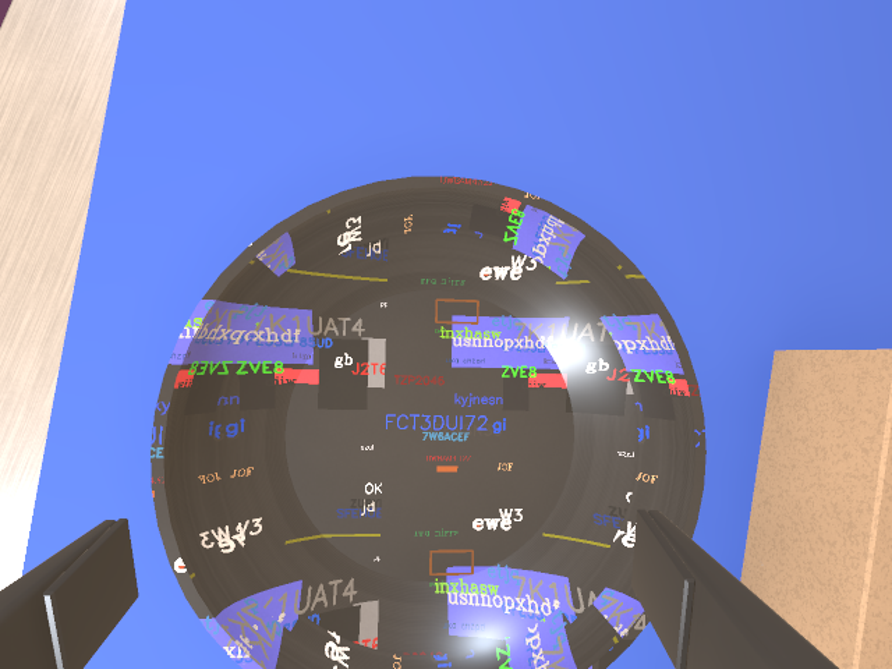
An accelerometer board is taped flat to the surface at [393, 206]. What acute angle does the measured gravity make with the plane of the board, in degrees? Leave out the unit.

24

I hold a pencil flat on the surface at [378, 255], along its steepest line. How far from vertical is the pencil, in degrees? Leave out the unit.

47

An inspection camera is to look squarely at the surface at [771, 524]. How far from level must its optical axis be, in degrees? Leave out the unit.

0

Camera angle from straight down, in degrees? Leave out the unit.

6

